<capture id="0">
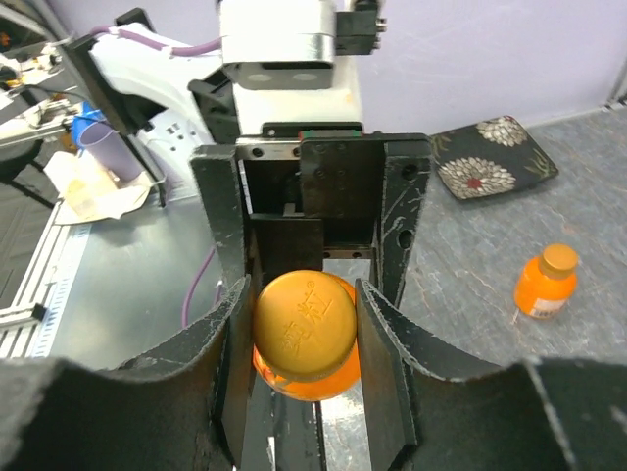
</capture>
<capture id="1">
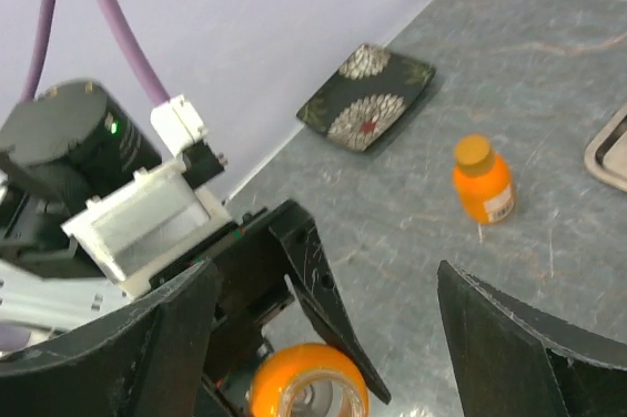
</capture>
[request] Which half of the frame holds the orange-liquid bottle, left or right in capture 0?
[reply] Right.
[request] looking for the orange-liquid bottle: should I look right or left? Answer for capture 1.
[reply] Right.
